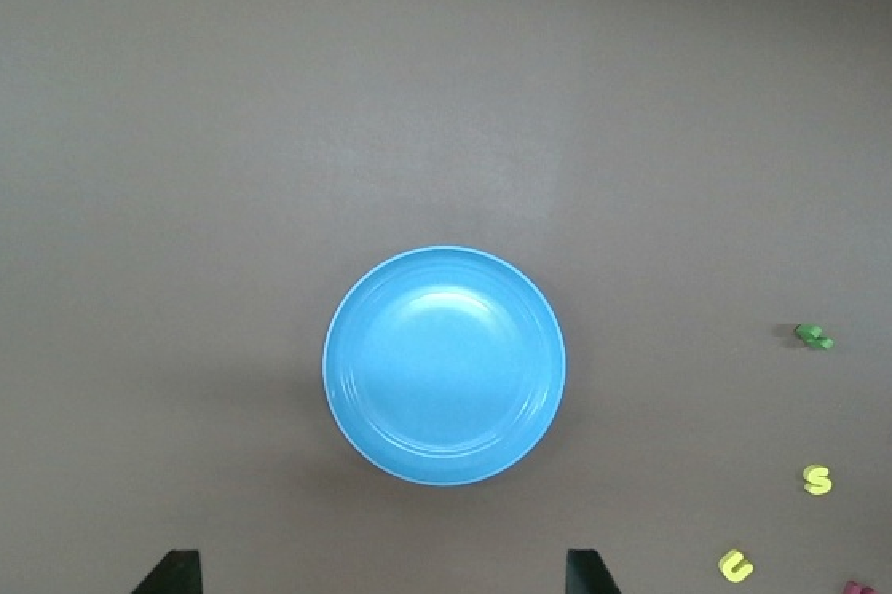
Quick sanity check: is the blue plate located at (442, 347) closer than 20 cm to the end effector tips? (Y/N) N.
